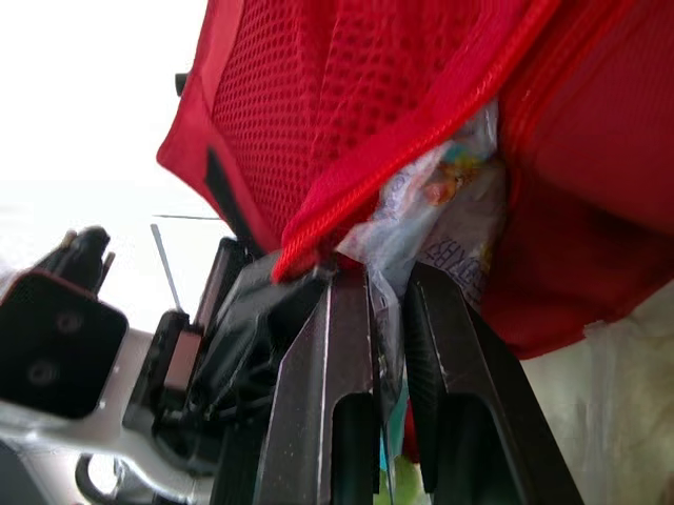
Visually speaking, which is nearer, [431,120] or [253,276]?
[431,120]

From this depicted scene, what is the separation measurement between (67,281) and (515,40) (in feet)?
0.500

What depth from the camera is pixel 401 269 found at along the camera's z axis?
0.080m

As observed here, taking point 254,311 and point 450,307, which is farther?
point 254,311

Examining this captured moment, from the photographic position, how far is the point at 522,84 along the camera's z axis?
71mm

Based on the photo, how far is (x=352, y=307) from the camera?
72 mm

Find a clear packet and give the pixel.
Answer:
[449,199]

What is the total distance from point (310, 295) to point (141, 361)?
3.17 inches

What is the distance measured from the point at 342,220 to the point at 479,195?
0.031 metres

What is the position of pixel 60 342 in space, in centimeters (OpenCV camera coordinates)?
(-8.6, 2.8, 12.5)

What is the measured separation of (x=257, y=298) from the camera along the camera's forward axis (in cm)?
10.8

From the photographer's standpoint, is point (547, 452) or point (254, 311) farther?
point (254, 311)

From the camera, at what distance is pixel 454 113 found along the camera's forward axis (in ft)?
0.227

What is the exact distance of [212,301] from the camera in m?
0.154

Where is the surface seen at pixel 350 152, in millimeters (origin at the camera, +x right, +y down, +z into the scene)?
(3, -23, 93)

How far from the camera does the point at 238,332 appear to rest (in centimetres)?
10.6

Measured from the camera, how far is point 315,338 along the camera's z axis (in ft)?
0.224

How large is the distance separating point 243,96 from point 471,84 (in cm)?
8.5
